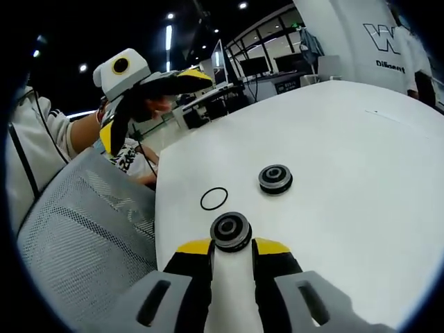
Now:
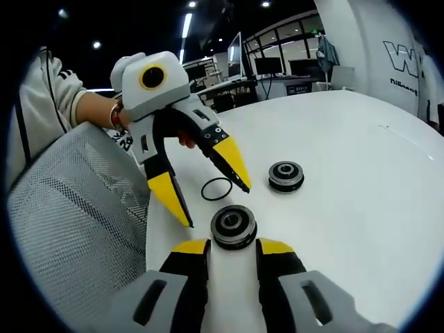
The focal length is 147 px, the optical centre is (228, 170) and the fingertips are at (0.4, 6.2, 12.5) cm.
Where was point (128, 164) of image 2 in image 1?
[130, 183]
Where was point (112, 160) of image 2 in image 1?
[114, 182]
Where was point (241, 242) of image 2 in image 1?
[238, 244]
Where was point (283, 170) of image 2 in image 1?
[271, 174]
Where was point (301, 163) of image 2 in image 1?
[290, 164]
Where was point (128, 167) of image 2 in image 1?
[130, 187]
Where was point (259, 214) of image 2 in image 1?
[253, 217]
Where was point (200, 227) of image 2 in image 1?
[202, 233]
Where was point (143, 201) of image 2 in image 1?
[149, 217]
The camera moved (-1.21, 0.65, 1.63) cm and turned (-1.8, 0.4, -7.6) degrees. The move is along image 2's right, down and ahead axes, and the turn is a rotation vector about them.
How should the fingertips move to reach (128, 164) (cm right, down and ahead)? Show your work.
Match in image 1: (130, 183)
Lens distortion: too large to triangulate
Estimated depth ≈ 24.0 cm
Right of the camera ≈ -19.6 cm
Down from the camera ≈ -1.3 cm
From the fingertips = (right, down, depth) - fingertips = (-19.6, -1.3, 24.0) - (0.4, 6.2, 12.5) = (-20.0, -7.5, 11.5) cm
Between the fingers? no
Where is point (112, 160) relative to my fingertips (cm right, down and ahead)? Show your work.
Match in image 1: (114, 182)
Lens distortion: too large to triangulate
Estimated depth ≈ 20.4 cm
Right of the camera ≈ -20.9 cm
Down from the camera ≈ -1.8 cm
From the fingertips = (right, down, depth) - fingertips = (-20.9, -1.8, 20.4) - (0.4, 6.2, 12.5) = (-21.3, -8.0, 7.9) cm
Between the fingers? no
